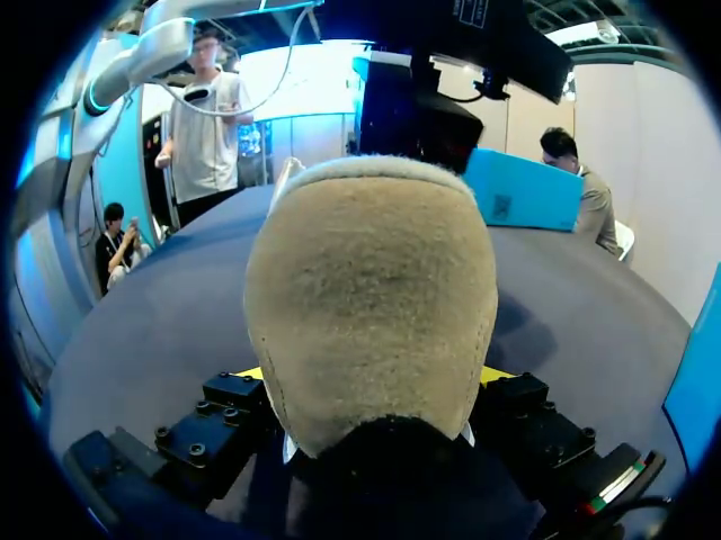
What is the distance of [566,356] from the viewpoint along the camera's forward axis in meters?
0.137

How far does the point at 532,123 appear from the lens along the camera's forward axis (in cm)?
171.7

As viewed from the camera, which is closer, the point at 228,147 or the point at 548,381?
the point at 548,381

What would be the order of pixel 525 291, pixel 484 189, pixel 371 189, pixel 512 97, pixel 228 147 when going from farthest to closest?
pixel 512 97 → pixel 228 147 → pixel 484 189 → pixel 525 291 → pixel 371 189

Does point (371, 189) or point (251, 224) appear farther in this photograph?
point (251, 224)

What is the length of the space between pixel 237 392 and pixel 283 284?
0.047m

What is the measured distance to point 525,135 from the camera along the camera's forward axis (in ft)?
5.981

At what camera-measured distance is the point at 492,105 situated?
1739mm

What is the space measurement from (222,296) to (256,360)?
101 mm

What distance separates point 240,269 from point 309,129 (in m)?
1.928

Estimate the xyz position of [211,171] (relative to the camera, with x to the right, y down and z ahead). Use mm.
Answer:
(-842, -536, 907)

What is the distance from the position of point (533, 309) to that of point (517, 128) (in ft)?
8.710

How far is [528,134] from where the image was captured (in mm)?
1801

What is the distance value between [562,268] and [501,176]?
19.4 cm

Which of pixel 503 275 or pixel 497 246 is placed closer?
pixel 503 275

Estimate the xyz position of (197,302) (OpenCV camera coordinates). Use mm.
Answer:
(-182, 26, 191)

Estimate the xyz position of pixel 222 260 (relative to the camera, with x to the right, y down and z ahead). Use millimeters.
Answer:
(-205, -22, 268)

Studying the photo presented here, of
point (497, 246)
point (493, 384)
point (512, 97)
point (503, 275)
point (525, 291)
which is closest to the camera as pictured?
point (493, 384)

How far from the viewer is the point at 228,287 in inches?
8.48

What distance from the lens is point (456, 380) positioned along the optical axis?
57 mm

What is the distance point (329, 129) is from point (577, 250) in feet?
6.264

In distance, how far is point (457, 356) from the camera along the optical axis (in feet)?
0.186

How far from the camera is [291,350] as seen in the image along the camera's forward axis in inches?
2.16
